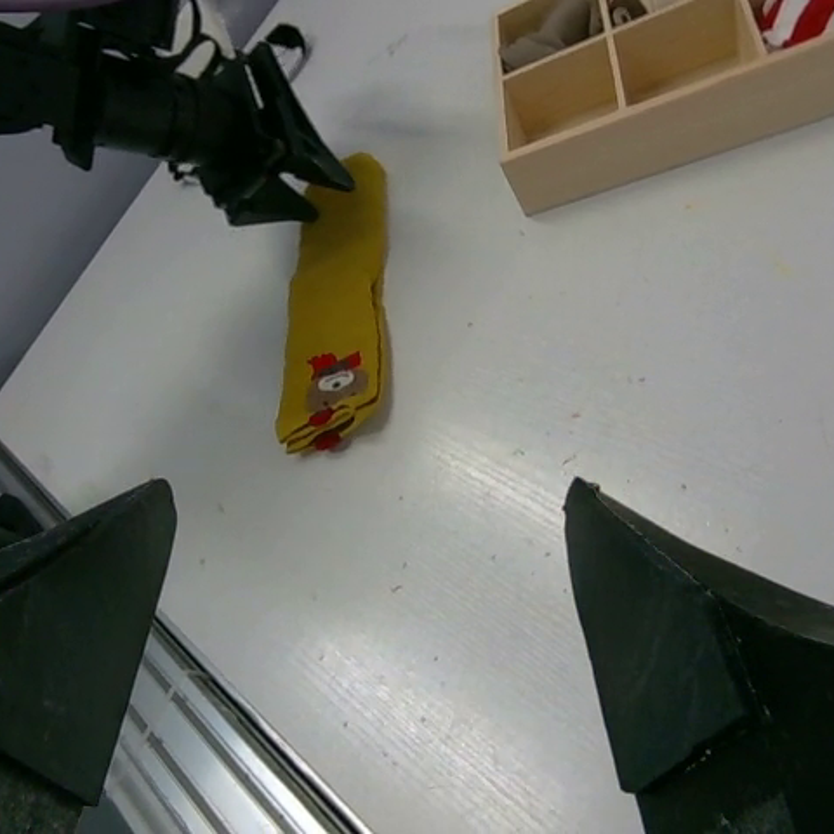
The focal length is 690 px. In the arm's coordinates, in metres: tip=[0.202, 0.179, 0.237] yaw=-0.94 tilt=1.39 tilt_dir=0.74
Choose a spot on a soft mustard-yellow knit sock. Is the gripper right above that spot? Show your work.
Soft mustard-yellow knit sock: at (336, 369)
Spot straight below the gripper: (629, 650)
Offset right in the picture: about -0.169 m
Offset up in the picture: about 0.201 m
Picture right, in the arm's axes = (cos(yaw), sin(yaw)) = (cos(-0.94), sin(-0.94)) = (0.590, -0.808)
Picture up, in the arm's axes = (-sin(yaw), cos(yaw)) = (0.808, 0.590)
Move = offset right * picture right + offset up * picture up = -0.169 * (0.590, -0.808) + 0.201 * (0.808, 0.590) = (0.063, 0.255) m
New position = tip + move = (0.202, 0.179) + (0.063, 0.255) = (0.265, 0.434) m
Length of the move = sqrt(0.063^2 + 0.255^2) = 0.263 m
Lined up (within 0.02 m)? 0.263 >= 0.02, so no
